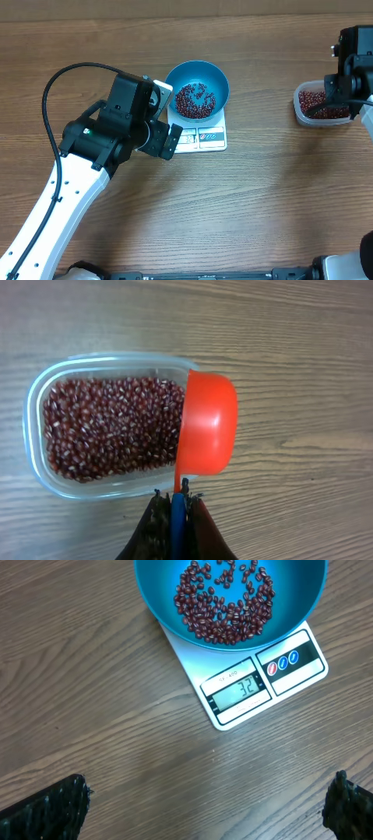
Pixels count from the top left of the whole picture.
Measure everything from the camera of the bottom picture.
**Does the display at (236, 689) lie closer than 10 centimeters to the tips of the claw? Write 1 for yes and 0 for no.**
0

